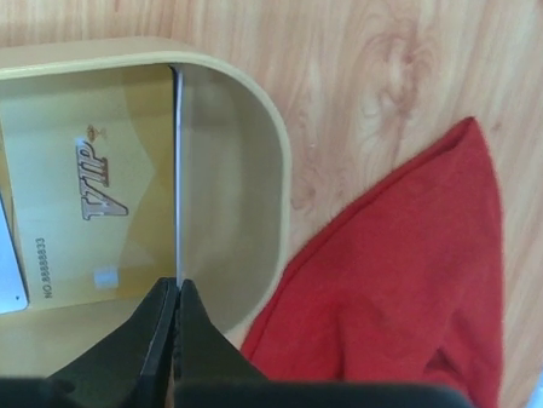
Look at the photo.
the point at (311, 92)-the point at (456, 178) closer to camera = The point at (311, 92).
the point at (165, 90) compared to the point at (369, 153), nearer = The point at (165, 90).
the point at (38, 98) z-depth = 15.1 cm.
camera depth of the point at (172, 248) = 19.3 cm.
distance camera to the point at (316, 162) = 21.6 cm.
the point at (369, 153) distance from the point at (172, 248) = 9.1 cm.
